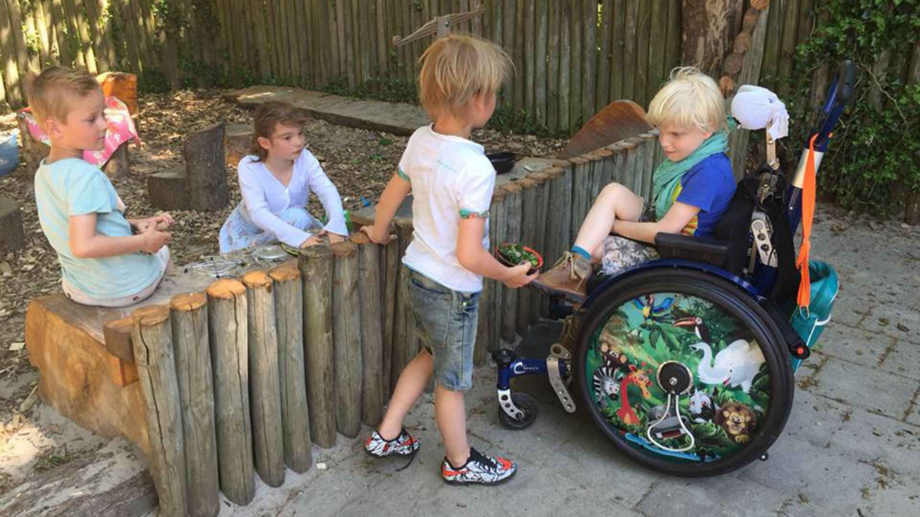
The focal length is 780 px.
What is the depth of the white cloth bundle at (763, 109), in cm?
263.7
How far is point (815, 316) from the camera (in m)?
2.686
